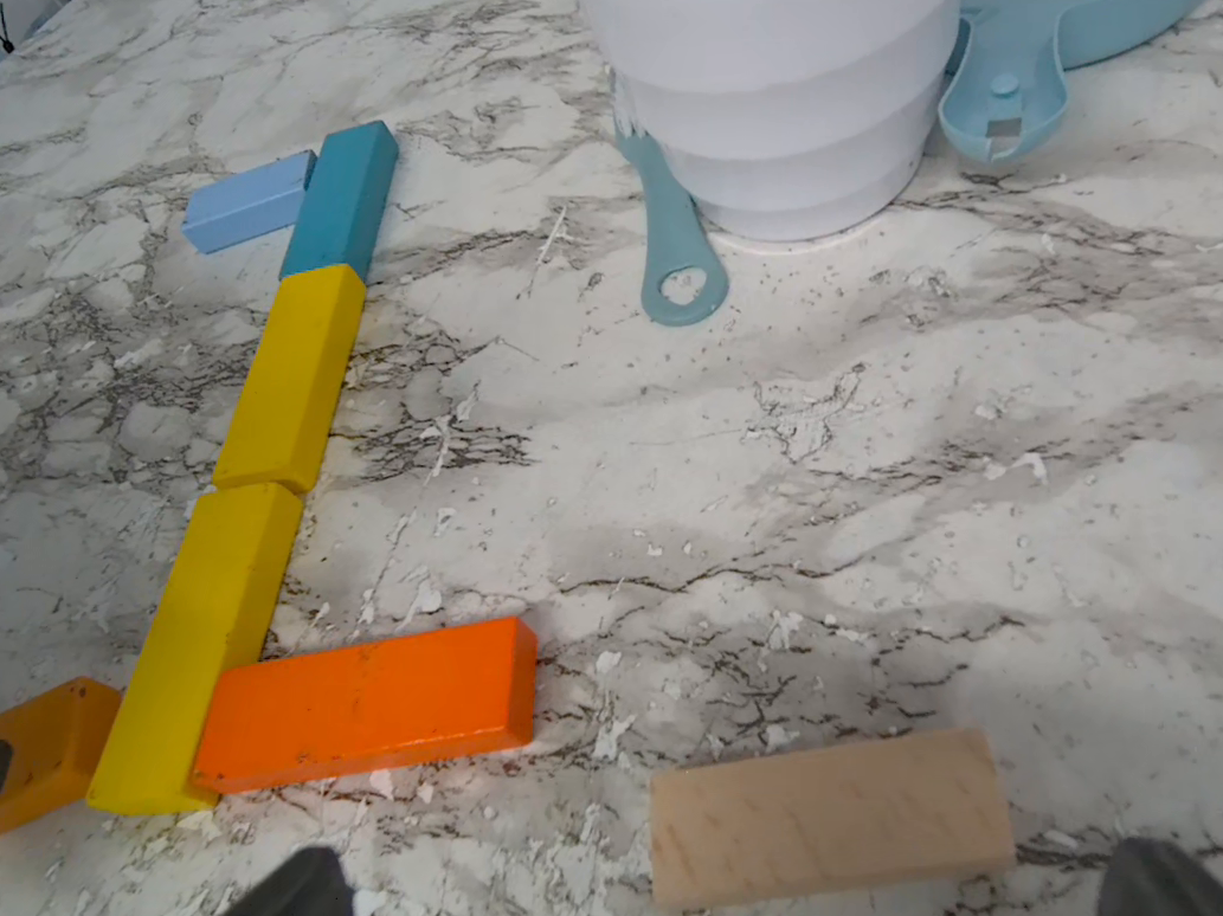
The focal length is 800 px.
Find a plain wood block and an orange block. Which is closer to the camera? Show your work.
Plain wood block: pixel (883, 811), depth ≈ 16.7 cm
Orange block: pixel (425, 697), depth ≈ 20.4 cm
Compare the depths: 16.7 < 20.4
Closer to the camera: plain wood block
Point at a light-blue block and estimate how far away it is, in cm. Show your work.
Pixel: (251, 204)
Edges: (184, 227), (306, 185)
Size in the image = sqrt((306 - 184)^2 + (227 - 185)^2) = 129 px
Actual size ≈ 5.8 cm
Depth = focal length * actual size / size in the image = 800 * 5.8 / 129 = 36.0 cm
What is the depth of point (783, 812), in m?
0.171
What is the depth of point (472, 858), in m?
0.195
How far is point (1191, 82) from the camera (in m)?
0.279
